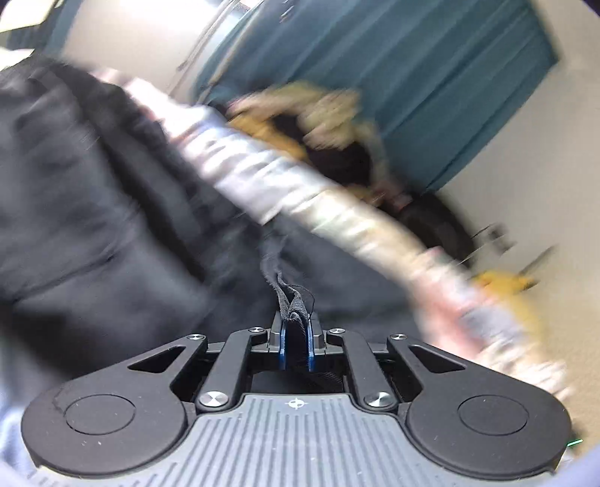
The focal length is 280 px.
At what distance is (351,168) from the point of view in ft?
3.679

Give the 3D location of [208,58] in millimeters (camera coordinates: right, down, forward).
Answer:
(-374, -829, 955)

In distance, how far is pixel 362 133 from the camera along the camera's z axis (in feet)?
3.767

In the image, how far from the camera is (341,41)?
1.090 metres

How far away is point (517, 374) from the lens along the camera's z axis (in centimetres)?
52.9

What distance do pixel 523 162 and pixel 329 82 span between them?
4.331 feet

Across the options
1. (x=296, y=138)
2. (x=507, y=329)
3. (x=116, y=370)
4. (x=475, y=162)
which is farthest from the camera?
(x=475, y=162)

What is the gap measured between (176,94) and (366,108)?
988 millimetres

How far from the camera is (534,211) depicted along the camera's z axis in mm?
1155

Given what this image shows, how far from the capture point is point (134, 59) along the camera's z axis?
102.2 cm

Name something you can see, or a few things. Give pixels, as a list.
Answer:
- black garment (94, 180)

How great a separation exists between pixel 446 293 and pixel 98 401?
662mm

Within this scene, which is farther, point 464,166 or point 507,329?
point 464,166

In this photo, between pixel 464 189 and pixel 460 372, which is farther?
pixel 464 189

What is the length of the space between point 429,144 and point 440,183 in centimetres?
36.0

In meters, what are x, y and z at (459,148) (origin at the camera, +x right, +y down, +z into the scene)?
(1.107, -0.691, 1.574)

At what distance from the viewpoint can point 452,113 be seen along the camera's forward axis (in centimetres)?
138.4

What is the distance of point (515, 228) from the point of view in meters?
1.240
